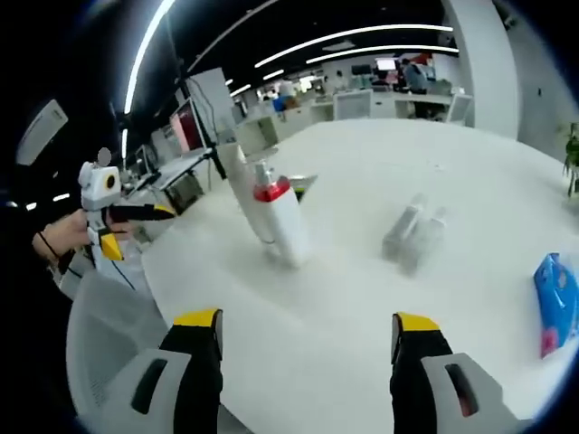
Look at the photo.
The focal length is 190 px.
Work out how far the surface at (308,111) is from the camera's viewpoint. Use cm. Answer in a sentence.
Measured from the camera, the surface at (308,111) is 236.7cm away.

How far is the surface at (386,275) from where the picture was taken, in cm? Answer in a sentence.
Looking through the camera, the surface at (386,275) is about 22.3cm away.

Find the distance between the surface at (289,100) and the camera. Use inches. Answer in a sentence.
The depth of the surface at (289,100) is 101.7in.

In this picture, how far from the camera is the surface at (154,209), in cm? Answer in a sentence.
The camera sees the surface at (154,209) at a depth of 27.9cm.

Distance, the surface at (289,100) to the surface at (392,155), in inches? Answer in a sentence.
The estimated distance from the surface at (392,155) to the surface at (289,100) is 110.3in.

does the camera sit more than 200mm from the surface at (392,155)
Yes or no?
Yes.

